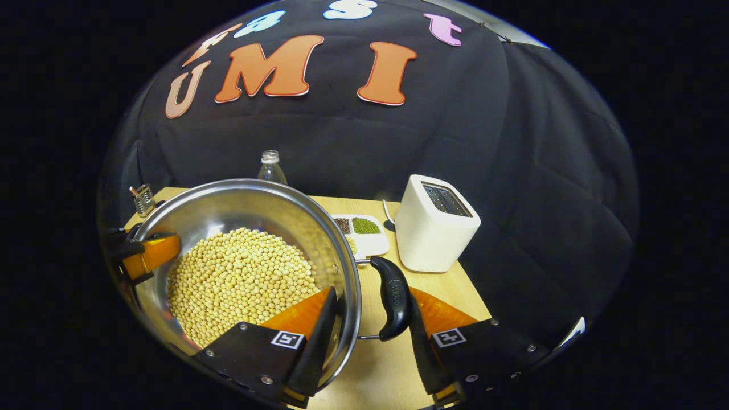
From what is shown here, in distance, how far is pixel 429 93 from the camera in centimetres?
48.3

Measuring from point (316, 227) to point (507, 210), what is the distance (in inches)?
28.38

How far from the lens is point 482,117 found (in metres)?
0.513

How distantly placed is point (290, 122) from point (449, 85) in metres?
0.577

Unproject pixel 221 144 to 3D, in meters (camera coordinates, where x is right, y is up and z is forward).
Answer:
(-0.515, 0.262, 0.465)

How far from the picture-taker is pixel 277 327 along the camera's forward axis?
73mm

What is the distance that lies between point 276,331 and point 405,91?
2.256ft

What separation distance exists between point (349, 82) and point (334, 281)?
613mm

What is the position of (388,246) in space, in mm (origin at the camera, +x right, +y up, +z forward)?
(53, -99, 410)

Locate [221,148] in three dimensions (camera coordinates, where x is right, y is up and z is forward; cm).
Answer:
(-51.6, 24.5, 47.5)

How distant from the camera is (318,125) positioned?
53.4cm

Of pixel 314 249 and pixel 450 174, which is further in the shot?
pixel 450 174

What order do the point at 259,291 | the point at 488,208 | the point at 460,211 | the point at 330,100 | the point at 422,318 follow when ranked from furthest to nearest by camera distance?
the point at 488,208, the point at 330,100, the point at 460,211, the point at 259,291, the point at 422,318

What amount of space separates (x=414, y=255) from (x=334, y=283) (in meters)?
0.219

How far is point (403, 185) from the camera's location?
2.347 feet

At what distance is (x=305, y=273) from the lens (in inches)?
7.44

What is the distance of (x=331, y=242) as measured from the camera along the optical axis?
0.538 ft

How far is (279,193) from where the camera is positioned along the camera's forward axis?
19.0cm

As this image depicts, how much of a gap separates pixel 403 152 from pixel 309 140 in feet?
1.099

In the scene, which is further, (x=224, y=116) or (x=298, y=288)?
(x=224, y=116)

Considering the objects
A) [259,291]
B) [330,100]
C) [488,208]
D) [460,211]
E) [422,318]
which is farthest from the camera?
[488,208]

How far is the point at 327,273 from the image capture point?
0.173 meters
